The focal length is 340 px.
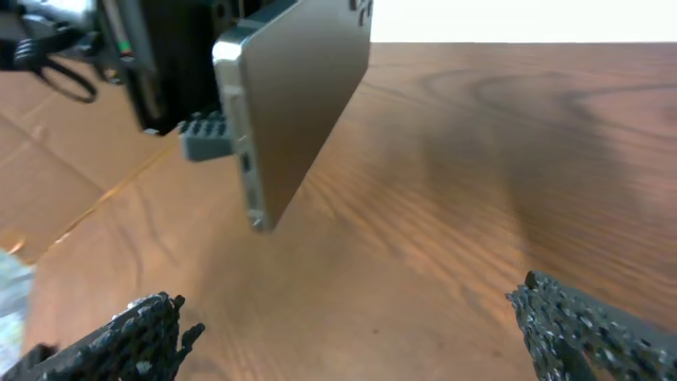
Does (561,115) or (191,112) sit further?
(561,115)

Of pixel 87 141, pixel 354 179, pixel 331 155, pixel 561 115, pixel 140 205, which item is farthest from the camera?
pixel 87 141

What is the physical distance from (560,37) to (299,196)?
0.38 m

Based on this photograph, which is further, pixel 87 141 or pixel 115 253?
pixel 87 141

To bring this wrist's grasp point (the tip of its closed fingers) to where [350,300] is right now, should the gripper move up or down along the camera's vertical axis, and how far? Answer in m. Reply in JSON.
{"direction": "down", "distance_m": 0.067}

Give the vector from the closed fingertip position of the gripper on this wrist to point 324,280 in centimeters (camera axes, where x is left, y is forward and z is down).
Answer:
(1.1, 24.6, 5.7)

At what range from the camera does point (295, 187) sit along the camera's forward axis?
15.0 cm

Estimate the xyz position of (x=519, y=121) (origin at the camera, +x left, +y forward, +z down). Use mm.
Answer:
(-196, 363, -72)

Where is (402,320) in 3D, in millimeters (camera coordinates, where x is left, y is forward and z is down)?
(-54, 278, 107)

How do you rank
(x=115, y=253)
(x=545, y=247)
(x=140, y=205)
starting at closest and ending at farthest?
(x=545, y=247), (x=115, y=253), (x=140, y=205)

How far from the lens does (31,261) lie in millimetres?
743

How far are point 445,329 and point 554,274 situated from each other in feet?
0.29

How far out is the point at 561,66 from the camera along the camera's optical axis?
390 mm

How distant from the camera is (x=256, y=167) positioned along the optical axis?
0.11 metres

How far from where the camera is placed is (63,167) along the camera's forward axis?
72.0cm

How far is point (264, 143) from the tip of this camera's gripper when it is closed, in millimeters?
58

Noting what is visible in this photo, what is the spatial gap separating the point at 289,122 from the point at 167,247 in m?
0.47

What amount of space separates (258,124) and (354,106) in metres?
0.46

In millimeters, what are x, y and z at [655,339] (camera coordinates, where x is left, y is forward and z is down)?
(-54, 58, 25)

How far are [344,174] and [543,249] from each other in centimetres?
24.0

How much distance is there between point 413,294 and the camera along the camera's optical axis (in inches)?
11.35

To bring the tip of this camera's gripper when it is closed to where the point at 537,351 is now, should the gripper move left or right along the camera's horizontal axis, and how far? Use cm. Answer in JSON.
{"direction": "right", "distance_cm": 4.6}

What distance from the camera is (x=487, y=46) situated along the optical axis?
48.8 cm

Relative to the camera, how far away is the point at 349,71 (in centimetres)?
19.0

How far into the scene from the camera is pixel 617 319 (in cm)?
6.4

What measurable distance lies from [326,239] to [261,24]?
30.1 cm

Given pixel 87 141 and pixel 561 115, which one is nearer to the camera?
pixel 561 115
